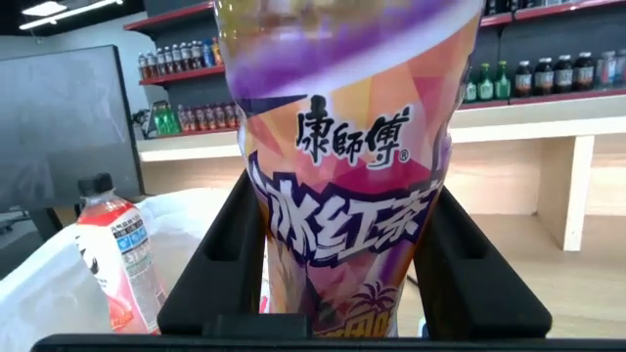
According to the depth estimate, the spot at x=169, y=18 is 205 cm from the camera.
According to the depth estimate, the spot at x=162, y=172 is 75 cm from the camera.
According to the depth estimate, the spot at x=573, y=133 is 38 cm from the camera.
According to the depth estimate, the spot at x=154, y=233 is 43 cm from the camera.
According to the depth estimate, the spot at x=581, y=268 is 39 cm from the camera.
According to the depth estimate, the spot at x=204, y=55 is 212 cm from the camera.
